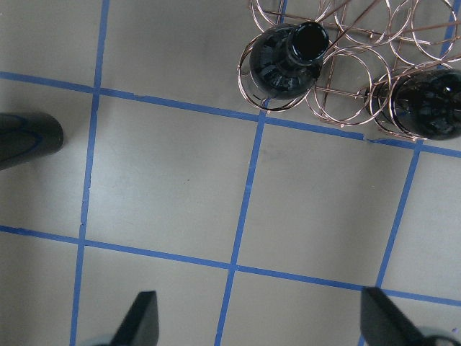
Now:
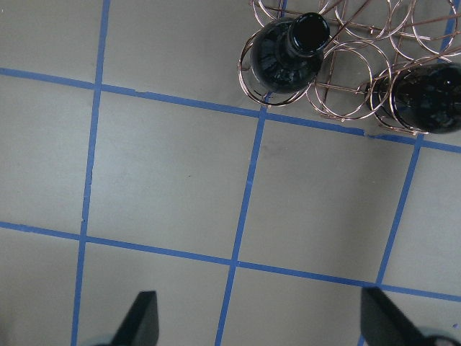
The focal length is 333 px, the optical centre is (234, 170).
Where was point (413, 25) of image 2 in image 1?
[413, 31]
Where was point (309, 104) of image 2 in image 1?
[308, 108]
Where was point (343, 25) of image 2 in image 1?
[343, 31]
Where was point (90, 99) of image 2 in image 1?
[89, 102]
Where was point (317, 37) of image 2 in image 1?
[316, 47]
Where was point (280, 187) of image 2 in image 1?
[279, 191]
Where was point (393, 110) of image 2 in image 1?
[393, 116]
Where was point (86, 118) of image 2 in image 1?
[84, 122]
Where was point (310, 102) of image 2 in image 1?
[309, 107]
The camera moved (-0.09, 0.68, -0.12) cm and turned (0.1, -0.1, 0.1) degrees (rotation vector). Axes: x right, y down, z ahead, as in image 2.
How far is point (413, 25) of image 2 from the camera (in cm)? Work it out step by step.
In image 1: (413, 31)
Lens distortion: small
Corrected for the turn = (413, 31) rotated by (-0.1, 0.1, -0.1) degrees = (413, 31)
Shift in y = 31 − 25 = 6 px, too small to triangulate
Depth ≈ 44.8 cm
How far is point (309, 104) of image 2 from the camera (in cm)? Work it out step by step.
In image 1: (308, 108)
Lens distortion: small
Corrected for the turn = (308, 108) rotated by (-0.1, 0.1, -0.1) degrees = (308, 108)
Shift in y = 108 − 104 = 4 px, too small to triangulate
Depth ≈ 48.4 cm
